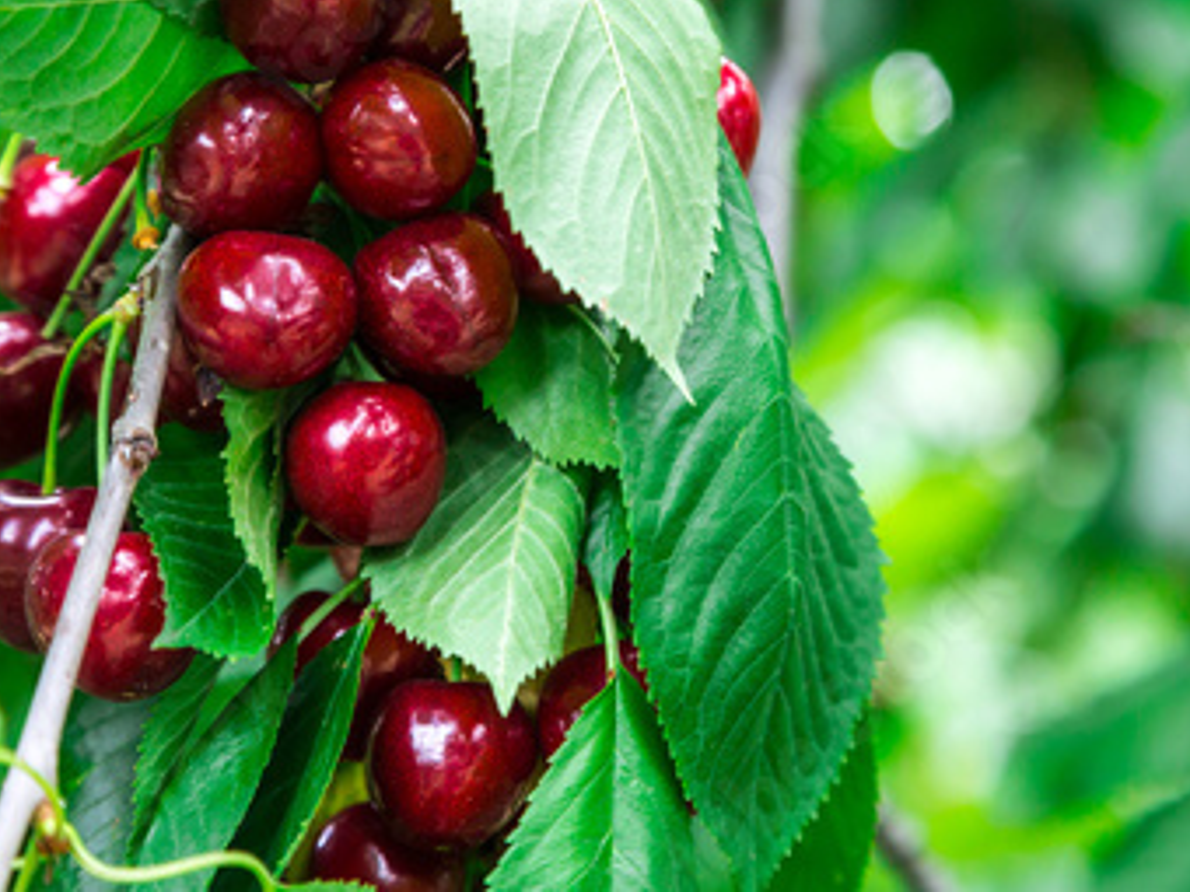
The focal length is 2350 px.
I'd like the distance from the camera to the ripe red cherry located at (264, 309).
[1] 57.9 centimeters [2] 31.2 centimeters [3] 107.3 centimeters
[2] 31.2 centimeters
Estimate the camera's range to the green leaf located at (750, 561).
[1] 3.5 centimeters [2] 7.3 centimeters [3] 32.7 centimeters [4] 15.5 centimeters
[3] 32.7 centimeters
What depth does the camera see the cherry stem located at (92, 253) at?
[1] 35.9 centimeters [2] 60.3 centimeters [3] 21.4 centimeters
[1] 35.9 centimeters
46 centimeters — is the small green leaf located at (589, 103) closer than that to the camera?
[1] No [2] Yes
[2] Yes
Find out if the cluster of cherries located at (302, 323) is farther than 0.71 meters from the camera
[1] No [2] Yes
[1] No
